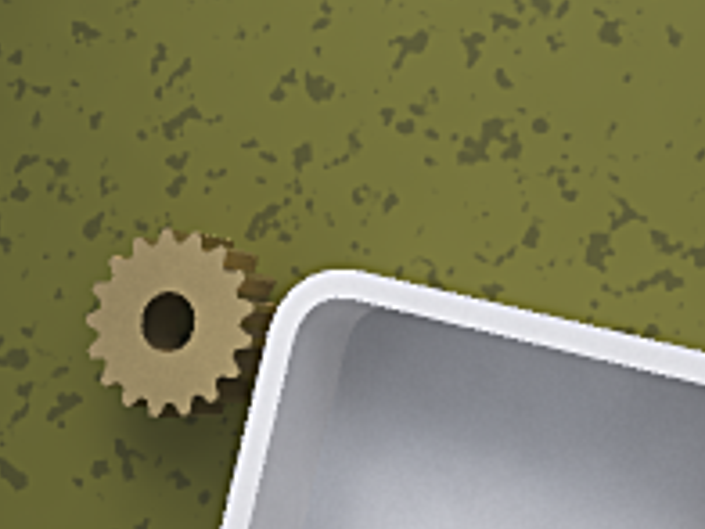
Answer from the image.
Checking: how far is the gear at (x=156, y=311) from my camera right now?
11.6 in
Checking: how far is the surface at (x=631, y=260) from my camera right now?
10.7 in
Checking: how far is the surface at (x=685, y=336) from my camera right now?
10.5 in
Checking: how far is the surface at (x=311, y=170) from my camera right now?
11.7 in
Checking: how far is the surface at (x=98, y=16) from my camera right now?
12.5 in
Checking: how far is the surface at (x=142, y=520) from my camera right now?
11.9 in
